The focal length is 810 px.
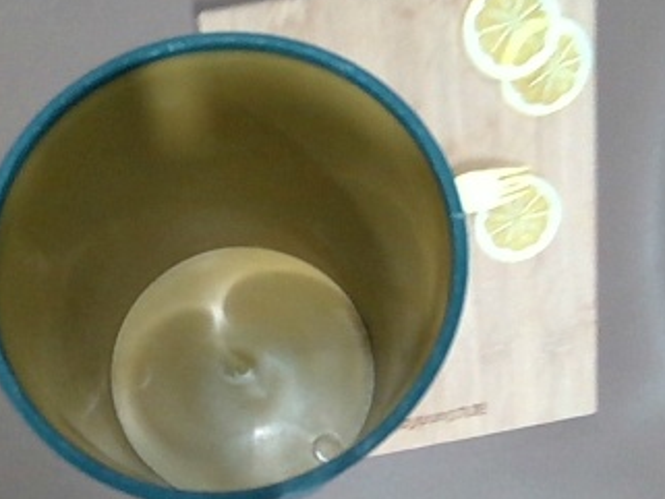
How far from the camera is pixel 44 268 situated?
0.15m

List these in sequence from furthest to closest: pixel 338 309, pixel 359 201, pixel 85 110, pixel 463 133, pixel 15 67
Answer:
pixel 463 133 > pixel 15 67 > pixel 338 309 > pixel 359 201 > pixel 85 110

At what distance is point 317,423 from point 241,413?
0.02 metres

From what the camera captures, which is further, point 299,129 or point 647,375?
point 647,375

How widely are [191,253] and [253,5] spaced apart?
31.0 centimetres

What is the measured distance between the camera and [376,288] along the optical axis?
0.589 ft

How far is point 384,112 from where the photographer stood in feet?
0.47

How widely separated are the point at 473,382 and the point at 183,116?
47.0cm

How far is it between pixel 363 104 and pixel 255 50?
2.1cm

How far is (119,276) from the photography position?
0.609 ft

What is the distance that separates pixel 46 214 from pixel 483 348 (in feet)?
1.55

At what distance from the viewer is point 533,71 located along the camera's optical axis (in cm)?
51.4

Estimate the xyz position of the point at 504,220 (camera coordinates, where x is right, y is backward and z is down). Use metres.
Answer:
(0.112, -0.547, -0.019)

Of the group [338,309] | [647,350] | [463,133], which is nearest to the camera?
[338,309]

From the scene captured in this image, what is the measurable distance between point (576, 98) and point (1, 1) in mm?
359

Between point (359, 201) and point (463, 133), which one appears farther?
point (463, 133)

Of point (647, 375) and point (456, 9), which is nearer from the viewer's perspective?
point (456, 9)

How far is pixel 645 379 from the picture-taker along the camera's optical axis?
0.63 m

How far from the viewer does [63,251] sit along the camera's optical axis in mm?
156

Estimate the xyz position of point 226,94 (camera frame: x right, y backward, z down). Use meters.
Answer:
(-0.020, -0.153, -0.029)

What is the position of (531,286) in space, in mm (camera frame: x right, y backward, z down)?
(136, -572, 26)

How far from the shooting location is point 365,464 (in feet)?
2.01

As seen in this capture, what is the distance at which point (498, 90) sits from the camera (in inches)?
20.41
